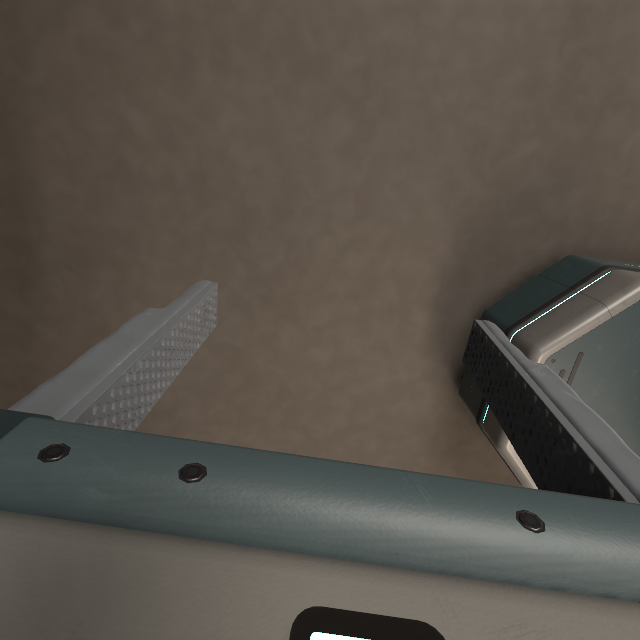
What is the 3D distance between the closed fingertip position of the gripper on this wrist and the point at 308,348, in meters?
0.81

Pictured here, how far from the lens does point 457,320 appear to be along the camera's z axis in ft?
3.32

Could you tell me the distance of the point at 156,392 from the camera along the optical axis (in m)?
0.14

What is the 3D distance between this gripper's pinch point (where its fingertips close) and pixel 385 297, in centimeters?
78.7

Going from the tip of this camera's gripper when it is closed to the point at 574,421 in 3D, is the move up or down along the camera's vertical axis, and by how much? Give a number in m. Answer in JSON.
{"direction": "down", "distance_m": 0.029}

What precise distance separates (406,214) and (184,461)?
0.91 metres

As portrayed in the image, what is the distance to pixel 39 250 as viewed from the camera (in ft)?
2.93

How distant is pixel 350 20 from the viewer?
30.58 inches

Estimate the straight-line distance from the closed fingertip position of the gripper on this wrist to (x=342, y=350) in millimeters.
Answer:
820

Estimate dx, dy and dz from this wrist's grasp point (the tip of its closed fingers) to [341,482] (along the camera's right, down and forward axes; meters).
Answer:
(-0.008, 0.028, -0.136)

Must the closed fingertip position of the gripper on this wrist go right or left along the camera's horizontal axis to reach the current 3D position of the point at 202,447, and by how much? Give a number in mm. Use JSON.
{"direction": "left", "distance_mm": 33}

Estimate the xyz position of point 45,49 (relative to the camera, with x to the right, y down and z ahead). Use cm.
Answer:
(-51.7, -51.0, 76.5)

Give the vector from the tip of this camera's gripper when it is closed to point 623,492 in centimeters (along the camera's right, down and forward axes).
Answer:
(6.1, 4.0, -11.1)

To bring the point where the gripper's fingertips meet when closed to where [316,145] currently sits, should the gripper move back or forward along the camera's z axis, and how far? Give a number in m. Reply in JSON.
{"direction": "forward", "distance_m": 0.643}

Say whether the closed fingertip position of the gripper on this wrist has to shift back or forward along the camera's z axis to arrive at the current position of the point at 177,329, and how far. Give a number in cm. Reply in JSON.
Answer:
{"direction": "back", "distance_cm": 5.3}

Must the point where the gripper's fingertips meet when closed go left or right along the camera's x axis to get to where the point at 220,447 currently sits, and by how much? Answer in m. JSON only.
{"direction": "left", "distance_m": 0.030}

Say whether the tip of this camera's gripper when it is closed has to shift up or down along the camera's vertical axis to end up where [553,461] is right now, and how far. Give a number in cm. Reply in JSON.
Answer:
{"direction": "down", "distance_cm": 4.2}

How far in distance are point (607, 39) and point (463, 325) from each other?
2.127 feet

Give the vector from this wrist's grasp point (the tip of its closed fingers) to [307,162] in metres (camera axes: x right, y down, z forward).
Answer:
(-0.038, -0.336, 0.654)

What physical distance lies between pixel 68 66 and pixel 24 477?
977 mm
